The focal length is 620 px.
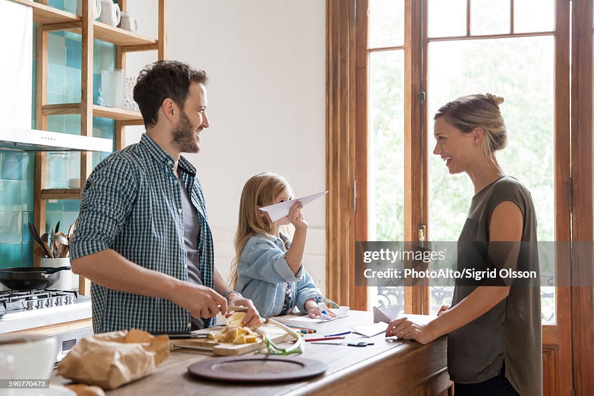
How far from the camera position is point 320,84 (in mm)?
3904

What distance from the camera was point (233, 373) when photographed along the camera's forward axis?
4.13ft

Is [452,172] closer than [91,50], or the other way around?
[452,172]

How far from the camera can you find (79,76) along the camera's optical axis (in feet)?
11.1

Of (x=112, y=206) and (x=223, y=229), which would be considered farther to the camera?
(x=223, y=229)

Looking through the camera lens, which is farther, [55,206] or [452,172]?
[55,206]

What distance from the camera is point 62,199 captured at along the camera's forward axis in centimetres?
328

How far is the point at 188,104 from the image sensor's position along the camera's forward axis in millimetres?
1918

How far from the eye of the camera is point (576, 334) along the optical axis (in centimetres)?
343

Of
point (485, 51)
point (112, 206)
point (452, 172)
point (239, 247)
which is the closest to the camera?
point (112, 206)

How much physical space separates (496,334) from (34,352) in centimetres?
134

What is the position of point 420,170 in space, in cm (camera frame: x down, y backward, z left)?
(-17, -375, -75)

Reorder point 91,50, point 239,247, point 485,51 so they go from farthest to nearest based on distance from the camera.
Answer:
point 485,51 > point 91,50 > point 239,247

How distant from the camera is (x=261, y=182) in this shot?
252 cm

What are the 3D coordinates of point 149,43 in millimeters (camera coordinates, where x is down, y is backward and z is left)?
(-883, -3529, 845)

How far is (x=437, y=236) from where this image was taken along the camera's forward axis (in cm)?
375

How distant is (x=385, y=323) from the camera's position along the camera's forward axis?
77.4 inches

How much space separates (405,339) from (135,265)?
0.78 meters

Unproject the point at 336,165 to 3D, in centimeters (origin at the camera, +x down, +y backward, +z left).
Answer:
(-20, -385, -24)

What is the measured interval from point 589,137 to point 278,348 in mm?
2657

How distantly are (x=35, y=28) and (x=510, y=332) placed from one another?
2.70 meters

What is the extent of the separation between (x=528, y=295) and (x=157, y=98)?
1247mm

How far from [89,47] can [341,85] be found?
1.54m
